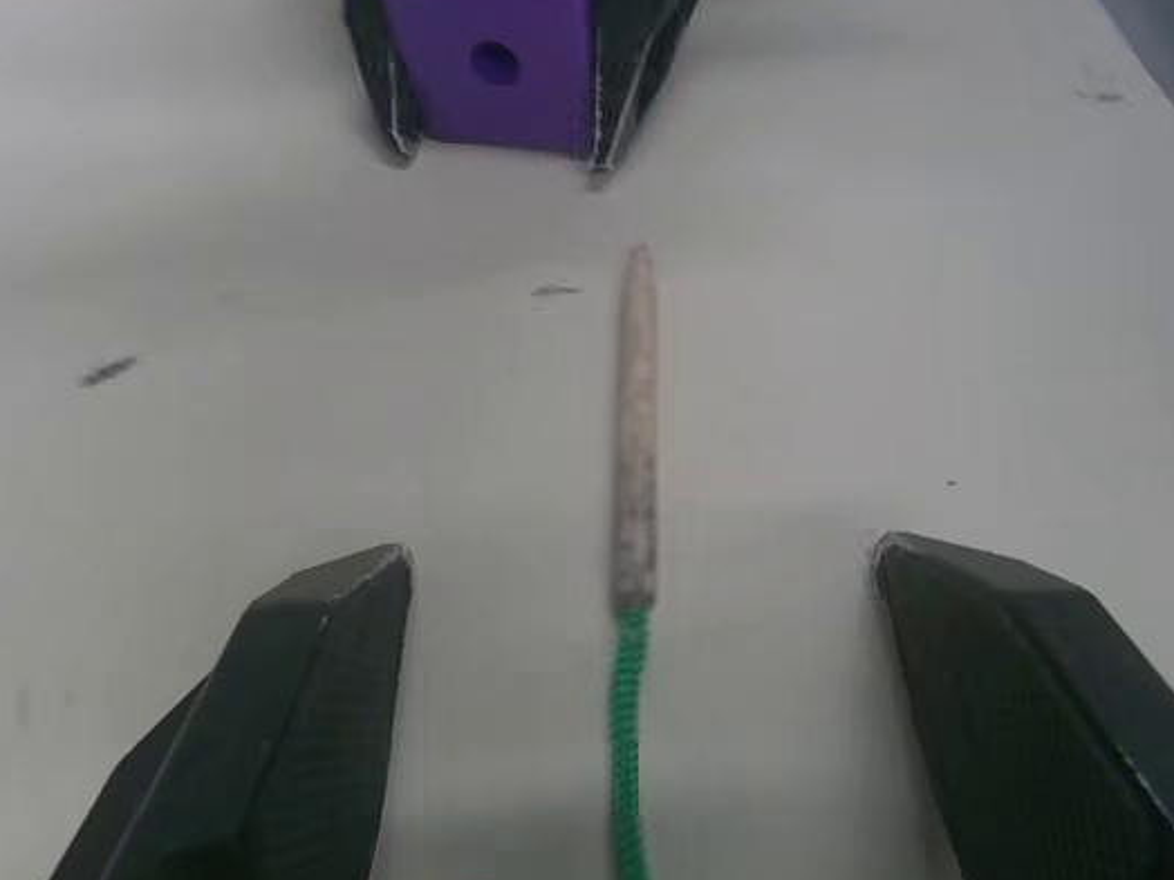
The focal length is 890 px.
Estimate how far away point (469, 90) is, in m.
0.129
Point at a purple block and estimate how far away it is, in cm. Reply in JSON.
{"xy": [489, 27], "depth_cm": 12.0}
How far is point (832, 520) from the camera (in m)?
0.100
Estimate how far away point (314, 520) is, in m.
0.102
